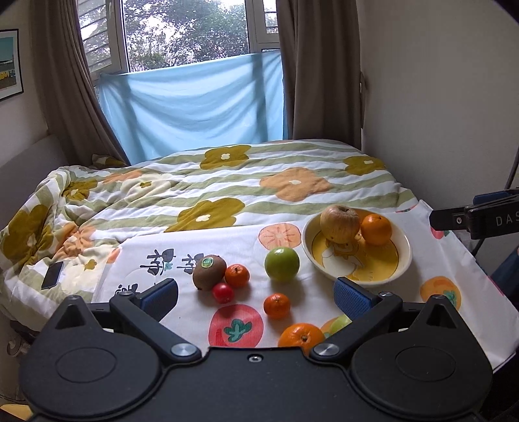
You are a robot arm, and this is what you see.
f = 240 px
Q1. Perspective aside, which is smaller, the green apple or the cherry tomato located at (223, 293)?
1: the green apple 2: the cherry tomato
A1. 2

Q2. the spot where the cherry tomato located at (223, 293) is: what camera-relative move (left/right, up/down, forward/back) gets the green apple located at (281, 263) there?
1: 8.5 centimetres to the right, then 4.2 centimetres down, then 1.3 centimetres back 2: 8.5 centimetres to the left, then 4.2 centimetres up, then 1.3 centimetres back 3: 8.5 centimetres to the right, then 4.2 centimetres up, then 1.3 centimetres back 4: 8.5 centimetres to the left, then 4.2 centimetres down, then 1.3 centimetres back
A2. 4

Q3. Give the horizontal direction the cloth located at (454, 260) has to move in to be centred in the image.
1: left 2: right
A3. 1

